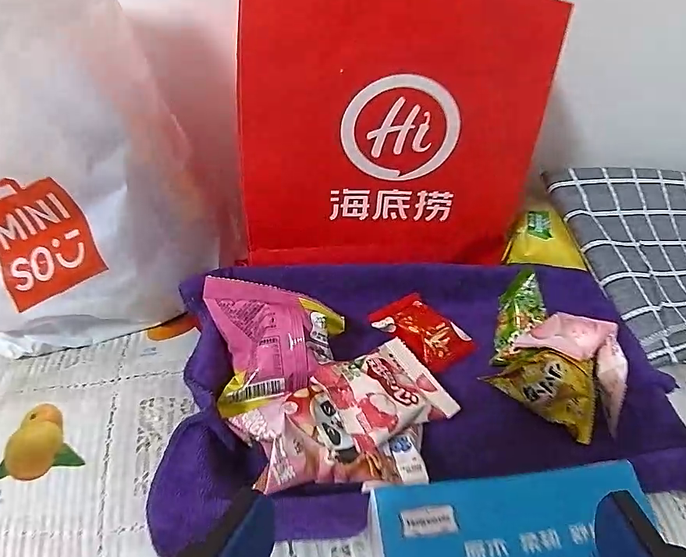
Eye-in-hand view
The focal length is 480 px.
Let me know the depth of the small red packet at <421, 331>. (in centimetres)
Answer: 35.2 centimetres
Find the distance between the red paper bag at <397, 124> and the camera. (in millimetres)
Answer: 328 millimetres
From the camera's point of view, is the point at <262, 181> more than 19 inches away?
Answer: no
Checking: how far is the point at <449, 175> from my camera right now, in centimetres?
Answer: 35.8 centimetres
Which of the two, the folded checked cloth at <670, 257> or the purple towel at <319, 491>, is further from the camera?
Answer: the folded checked cloth
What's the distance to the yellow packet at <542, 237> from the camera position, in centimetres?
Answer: 43.2 centimetres
